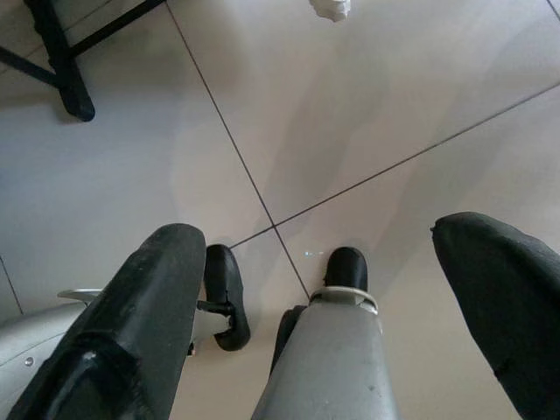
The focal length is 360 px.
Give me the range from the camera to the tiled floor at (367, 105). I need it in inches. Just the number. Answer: 25
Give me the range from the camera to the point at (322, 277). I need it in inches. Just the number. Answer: 25
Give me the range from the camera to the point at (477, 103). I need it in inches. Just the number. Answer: 24
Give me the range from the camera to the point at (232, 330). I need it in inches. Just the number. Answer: 24
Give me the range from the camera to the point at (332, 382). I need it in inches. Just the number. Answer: 6
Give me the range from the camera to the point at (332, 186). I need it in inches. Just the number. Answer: 25
